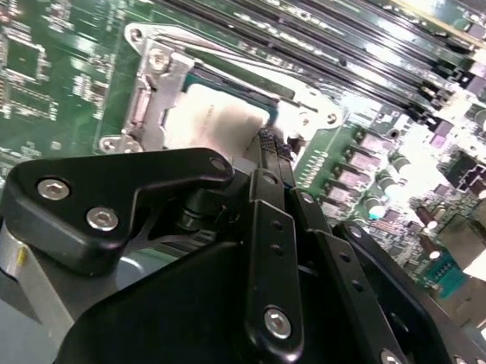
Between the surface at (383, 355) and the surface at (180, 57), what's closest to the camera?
The surface at (383, 355).

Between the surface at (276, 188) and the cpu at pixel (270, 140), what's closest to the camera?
The surface at (276, 188).

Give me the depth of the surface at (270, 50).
Approximately 14.4 cm.

